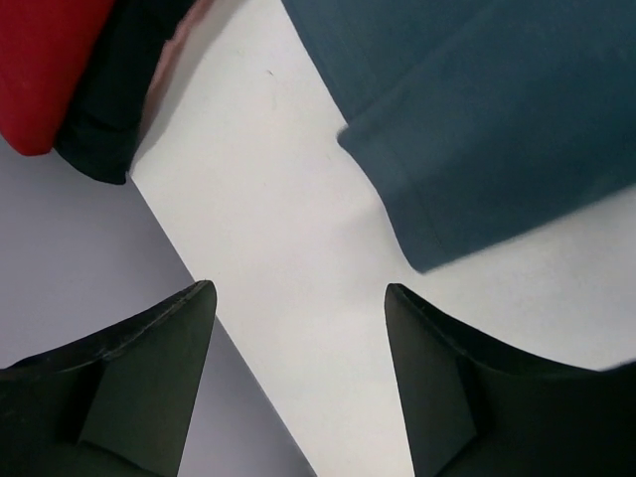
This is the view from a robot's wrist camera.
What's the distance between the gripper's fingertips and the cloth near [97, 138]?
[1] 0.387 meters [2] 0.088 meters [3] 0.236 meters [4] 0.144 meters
[3] 0.236 meters
